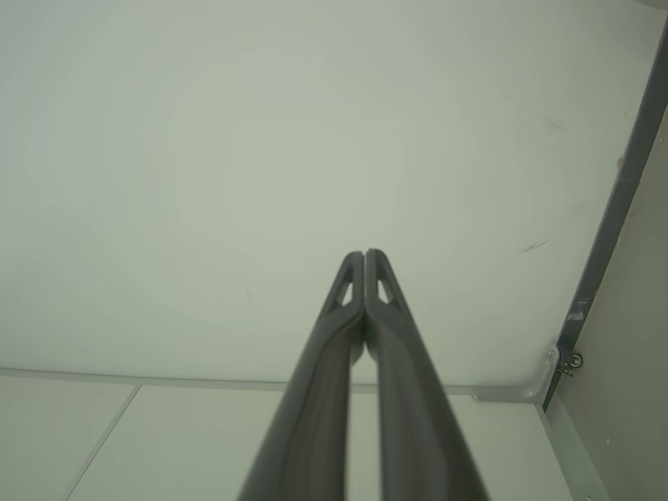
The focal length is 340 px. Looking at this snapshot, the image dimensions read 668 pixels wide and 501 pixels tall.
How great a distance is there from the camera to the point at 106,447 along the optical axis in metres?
0.882

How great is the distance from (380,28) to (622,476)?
3.491ft

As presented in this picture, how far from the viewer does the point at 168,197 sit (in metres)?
0.786

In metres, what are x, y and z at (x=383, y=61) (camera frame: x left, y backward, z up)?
(-0.089, -0.625, 0.334)

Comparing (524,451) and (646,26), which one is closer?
(646,26)

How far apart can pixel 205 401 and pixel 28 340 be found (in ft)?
2.011

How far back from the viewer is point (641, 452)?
63.6 cm

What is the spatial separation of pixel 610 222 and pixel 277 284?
0.791 m

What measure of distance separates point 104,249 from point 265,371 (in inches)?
21.78

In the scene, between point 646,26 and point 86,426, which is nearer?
point 646,26

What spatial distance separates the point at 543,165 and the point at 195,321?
37.22 inches

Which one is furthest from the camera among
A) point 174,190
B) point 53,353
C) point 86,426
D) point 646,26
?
point 53,353

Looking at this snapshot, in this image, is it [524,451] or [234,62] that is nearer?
[234,62]

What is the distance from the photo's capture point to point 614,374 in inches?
29.16

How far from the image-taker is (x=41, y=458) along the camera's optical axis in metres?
0.855

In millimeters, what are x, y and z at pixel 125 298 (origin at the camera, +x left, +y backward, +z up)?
(573, -948, -134)

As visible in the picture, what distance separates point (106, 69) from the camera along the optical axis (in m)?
0.663

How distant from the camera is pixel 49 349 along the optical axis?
109.0 cm

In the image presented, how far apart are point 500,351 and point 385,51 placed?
82.6cm

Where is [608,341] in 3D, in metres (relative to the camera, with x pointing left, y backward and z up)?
(-0.657, -0.763, -0.216)

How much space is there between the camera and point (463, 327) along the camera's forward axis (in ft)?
3.025

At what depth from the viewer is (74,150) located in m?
0.747

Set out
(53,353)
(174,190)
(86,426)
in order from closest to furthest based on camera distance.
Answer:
(174,190) < (86,426) < (53,353)
